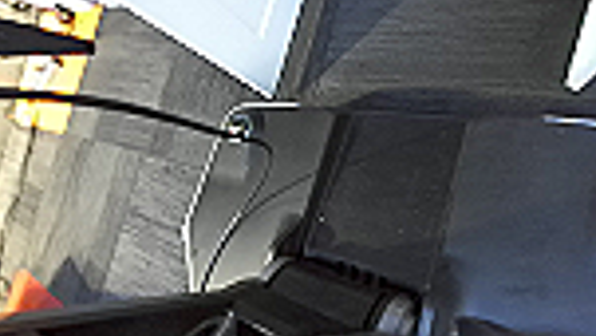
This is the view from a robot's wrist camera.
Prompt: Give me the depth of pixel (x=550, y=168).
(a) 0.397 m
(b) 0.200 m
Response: (a)

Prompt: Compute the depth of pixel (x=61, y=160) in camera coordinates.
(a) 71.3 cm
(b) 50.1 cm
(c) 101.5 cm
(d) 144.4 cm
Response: (d)

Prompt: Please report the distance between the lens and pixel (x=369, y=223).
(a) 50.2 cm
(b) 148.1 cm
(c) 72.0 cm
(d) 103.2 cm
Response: (a)

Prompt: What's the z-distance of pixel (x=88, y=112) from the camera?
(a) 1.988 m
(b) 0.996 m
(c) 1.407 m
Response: (c)

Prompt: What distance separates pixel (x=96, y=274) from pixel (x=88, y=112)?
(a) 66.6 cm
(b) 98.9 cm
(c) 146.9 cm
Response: (a)

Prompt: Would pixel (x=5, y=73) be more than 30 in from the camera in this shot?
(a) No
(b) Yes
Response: (b)

